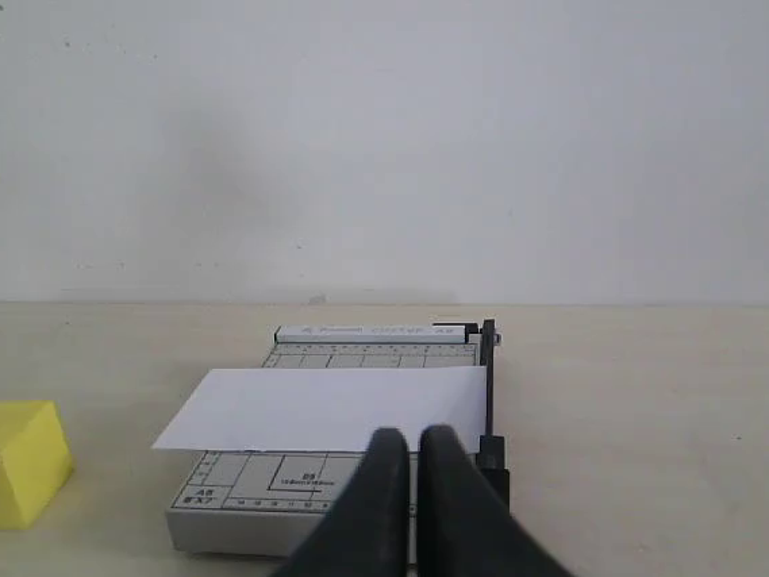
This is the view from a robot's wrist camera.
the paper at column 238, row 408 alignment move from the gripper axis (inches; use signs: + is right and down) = [-4.9, 6.8]
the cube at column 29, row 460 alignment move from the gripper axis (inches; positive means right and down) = [-9.6, 7.0]
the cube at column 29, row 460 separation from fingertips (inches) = 15.9
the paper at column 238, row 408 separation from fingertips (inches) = 15.1
